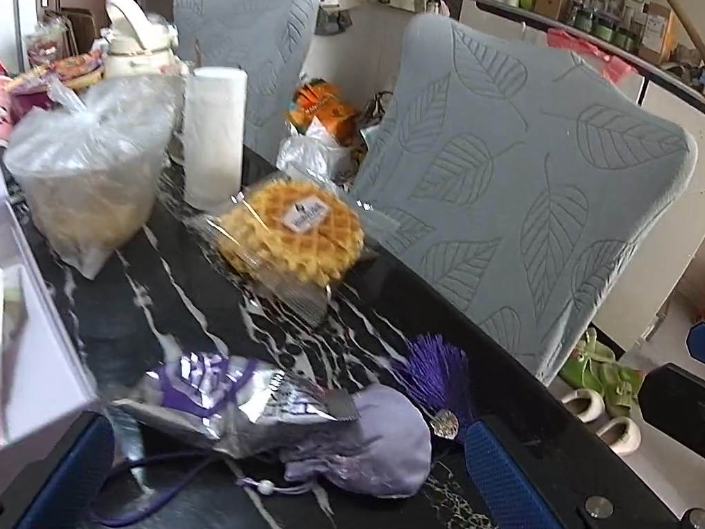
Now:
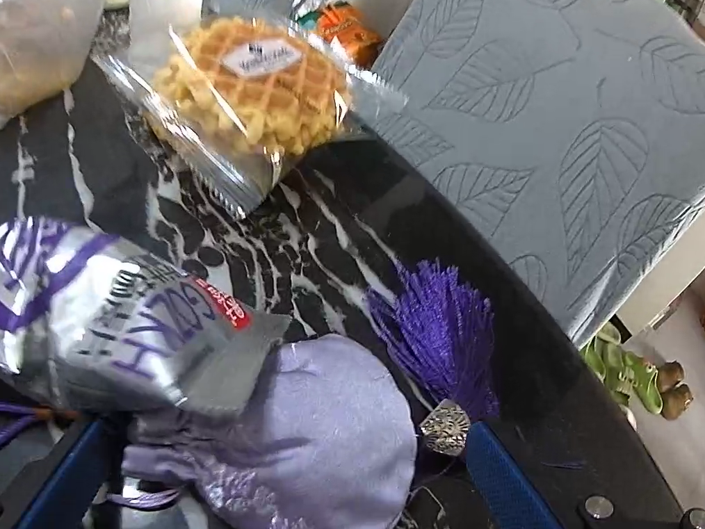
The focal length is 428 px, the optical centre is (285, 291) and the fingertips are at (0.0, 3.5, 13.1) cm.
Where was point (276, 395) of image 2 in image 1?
[361, 418]
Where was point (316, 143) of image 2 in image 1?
[347, 270]
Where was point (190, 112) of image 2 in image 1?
[266, 258]
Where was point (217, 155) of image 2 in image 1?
[287, 284]
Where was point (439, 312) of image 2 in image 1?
[433, 364]
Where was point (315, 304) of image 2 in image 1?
[360, 370]
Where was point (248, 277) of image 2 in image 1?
[319, 359]
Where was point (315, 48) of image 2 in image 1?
[334, 197]
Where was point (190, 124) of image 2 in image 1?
[267, 265]
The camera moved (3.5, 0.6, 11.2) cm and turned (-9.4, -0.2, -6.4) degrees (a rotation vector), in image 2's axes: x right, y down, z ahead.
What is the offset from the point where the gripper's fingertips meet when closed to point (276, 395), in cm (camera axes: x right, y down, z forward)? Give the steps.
Match in image 1: (361, 418)
Lens distortion: small
Without the rotation = (361, 418) rotated by (9.4, 0.2, 6.4) degrees = (350, 352)
Shift in x = 350 - 276 = 74 px
Pixels from centre = 350 - 285 = 65 px
Depth = (focal length · move right - pixels from centre · move ahead) / shift = (428 · 3.5 - 65 · 11.2) / 74 = (1498 - 728) / 74 = 770 / 74 = 10.4 cm
Right of the camera = (x - centre x) · depth / focal length = (276 - 285) · 10.4 / 428 = -0.2 cm
Down from the camera = (y - centre y) · depth / focal length = (395 - 291) · 10.4 / 428 = 2.5 cm
Offset = (right, down, depth) - fingertips = (-0.2, 2.5, 10.4) - (0.0, 3.5, 13.1) = (-0.2, -1.0, -2.7) cm
Between the fingers? maybe
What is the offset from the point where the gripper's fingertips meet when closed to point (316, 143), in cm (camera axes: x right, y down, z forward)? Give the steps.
Match in image 1: (347, 270)
Lens distortion: small
Without the rotation = (347, 270) rotated by (9.4, 0.2, 6.4) degrees = (356, 206)
Shift in y = 206 - 143 = 63 px
Pixels from centre = 206 - 291 = -85 px
Depth = (focal length · move down - pixels from centre · move ahead) / shift = (428 · 0.6 - (-85) · 11.2) / 63 = (256.8 - (-952)) / 63 = 1208.8 / 63 = 19.2 cm
Right of the camera ≈ 1.4 cm
Down from the camera ≈ -7.0 cm
Offset = (right, down, depth) - fingertips = (1.4, -7.0, 19.2) - (0.0, 3.5, 13.1) = (1.4, -10.5, 6.1) cm
Between the fingers? no
